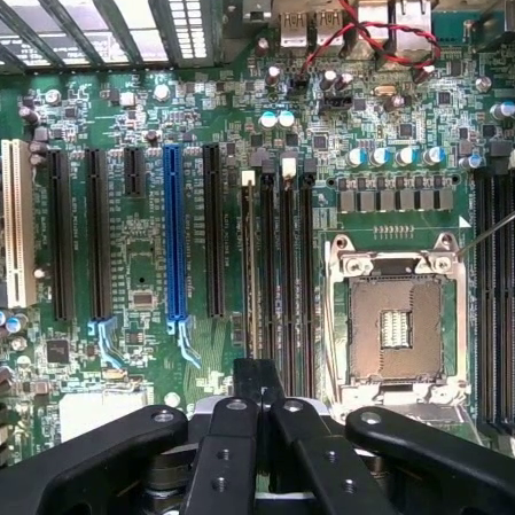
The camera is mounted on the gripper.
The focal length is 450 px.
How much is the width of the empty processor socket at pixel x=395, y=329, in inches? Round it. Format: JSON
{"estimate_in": 2}
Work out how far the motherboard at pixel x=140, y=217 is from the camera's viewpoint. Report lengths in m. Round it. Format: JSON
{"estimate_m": 0.24}
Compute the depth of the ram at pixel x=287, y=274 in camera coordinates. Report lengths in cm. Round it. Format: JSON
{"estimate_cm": 24}
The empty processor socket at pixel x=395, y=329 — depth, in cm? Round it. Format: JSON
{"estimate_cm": 24}
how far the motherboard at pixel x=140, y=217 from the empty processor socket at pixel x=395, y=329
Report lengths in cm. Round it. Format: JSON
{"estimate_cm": 15}
